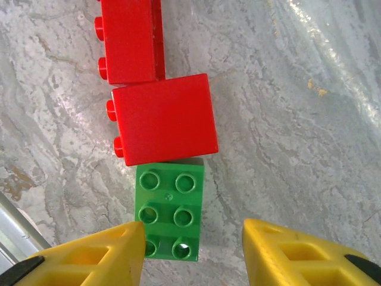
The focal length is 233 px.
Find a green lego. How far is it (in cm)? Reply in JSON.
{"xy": [170, 211], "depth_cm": 11.0}
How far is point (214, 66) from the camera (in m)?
0.12
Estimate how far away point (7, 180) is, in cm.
12.7
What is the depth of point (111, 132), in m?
0.12
